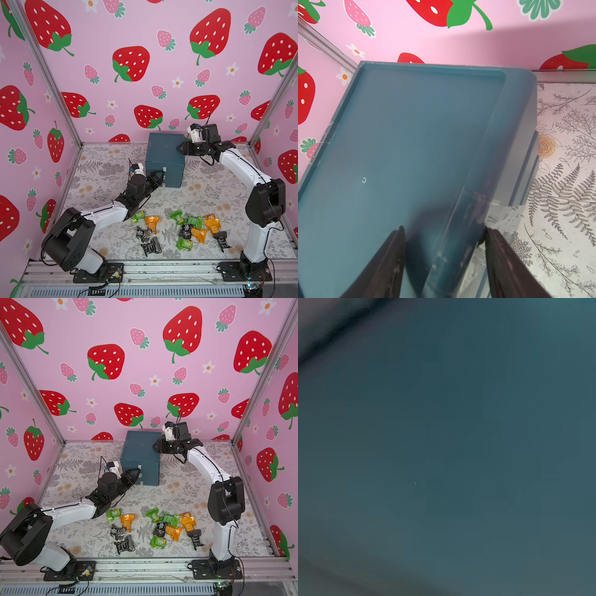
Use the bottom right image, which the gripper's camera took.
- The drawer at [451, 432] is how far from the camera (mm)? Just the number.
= 54
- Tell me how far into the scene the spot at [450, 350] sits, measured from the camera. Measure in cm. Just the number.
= 4.9
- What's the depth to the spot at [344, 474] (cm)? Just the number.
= 6.1
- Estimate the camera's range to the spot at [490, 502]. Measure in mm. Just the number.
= 60
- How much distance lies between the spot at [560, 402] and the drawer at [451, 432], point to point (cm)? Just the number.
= 1.4
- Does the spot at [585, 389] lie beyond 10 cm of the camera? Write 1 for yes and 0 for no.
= 0
